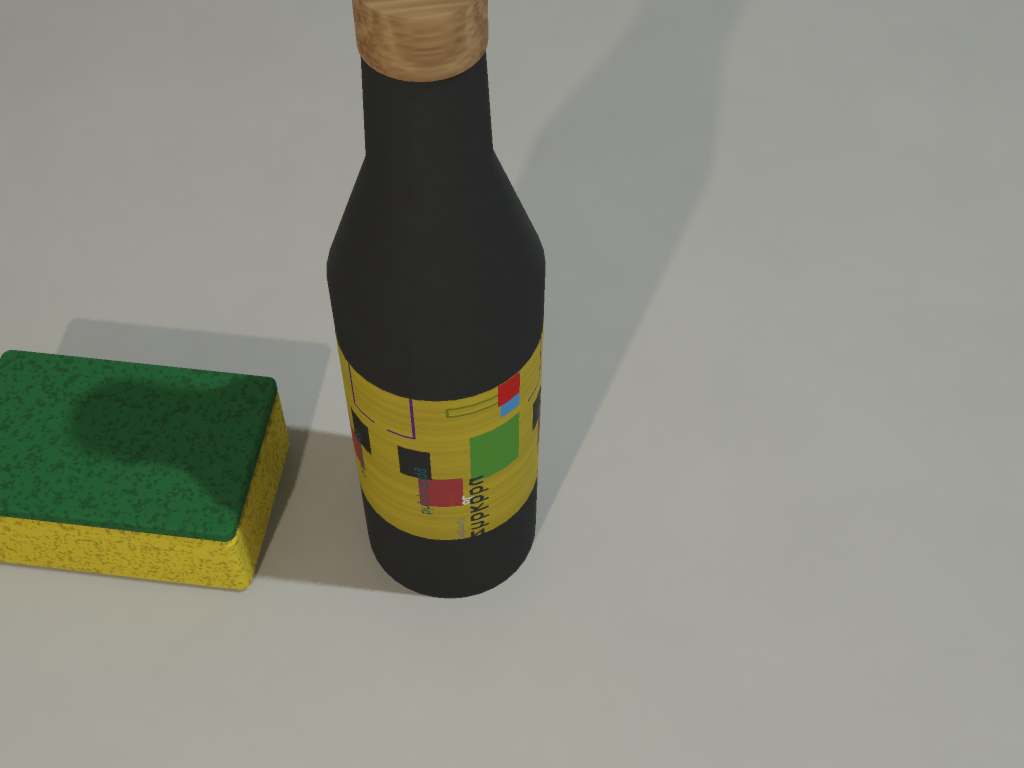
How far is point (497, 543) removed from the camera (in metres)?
0.432

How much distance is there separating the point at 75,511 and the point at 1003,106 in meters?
0.443

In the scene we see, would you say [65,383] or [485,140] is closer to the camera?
[485,140]

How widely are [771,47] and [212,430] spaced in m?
0.341

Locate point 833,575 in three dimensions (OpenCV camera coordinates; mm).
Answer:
(112, 67, 458)

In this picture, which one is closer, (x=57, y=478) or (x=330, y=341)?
(x=57, y=478)

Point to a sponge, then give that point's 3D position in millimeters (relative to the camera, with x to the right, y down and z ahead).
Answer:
[137, 468], at (-124, 28, 436)

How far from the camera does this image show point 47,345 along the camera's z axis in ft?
1.699

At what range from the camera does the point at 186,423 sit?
1.467 ft

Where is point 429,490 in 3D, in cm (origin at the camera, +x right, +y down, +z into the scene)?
(-2.5, 3.2, 39.7)

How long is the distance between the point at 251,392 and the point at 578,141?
0.696ft

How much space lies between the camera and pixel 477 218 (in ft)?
1.068

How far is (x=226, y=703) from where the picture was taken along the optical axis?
42.9cm

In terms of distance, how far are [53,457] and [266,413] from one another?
0.071m

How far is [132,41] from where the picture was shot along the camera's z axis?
0.630 metres

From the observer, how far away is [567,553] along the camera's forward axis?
0.463 metres

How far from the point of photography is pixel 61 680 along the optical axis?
43.3cm
